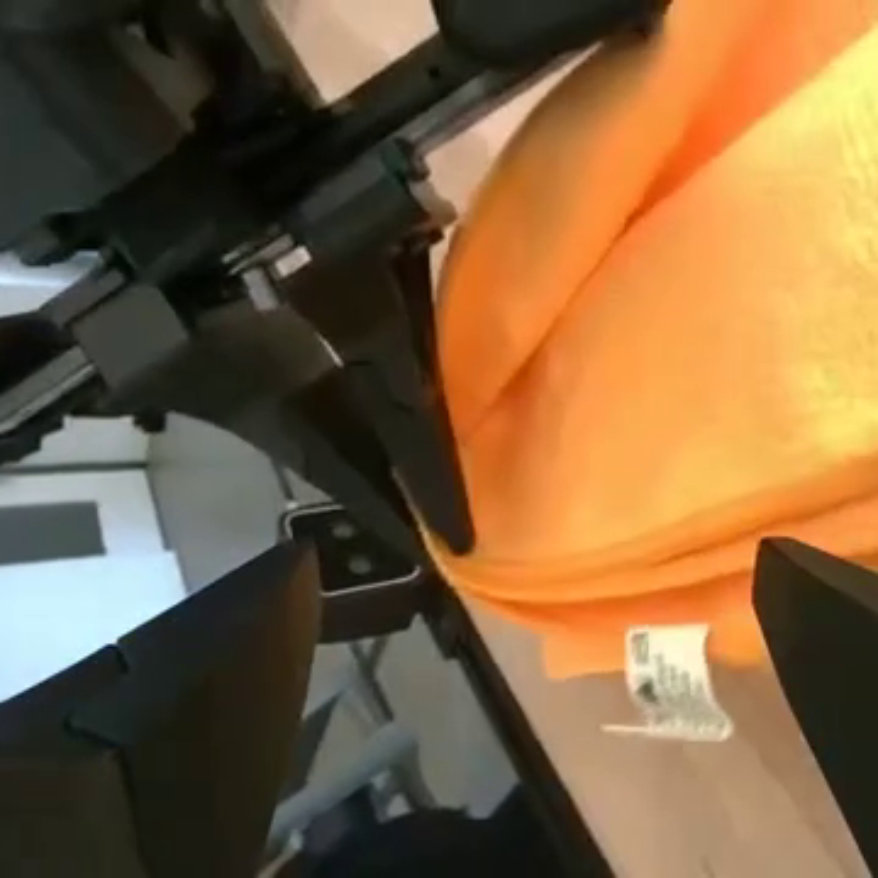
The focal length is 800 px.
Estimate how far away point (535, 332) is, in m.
0.170
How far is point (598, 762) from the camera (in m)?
0.234
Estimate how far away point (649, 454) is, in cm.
15.1
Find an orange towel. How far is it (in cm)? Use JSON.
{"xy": [762, 349], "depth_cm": 13.6}
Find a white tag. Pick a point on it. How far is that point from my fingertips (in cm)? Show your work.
Where the fingertips would meet: at (562, 575), depth ≈ 10.9 cm
White tag: at (669, 691), depth ≈ 14.0 cm
Forward = object depth − fingertip depth = 14.0 − 10.9 = 3.1 cm
Right of the fingertips ≈ 2.2 cm
Down from the fingertips ≈ 2.6 cm
Straight-line distance = √(forward² + right² + down²) = √(3.1² + 2.2² + 2.6²) = 4.6 cm
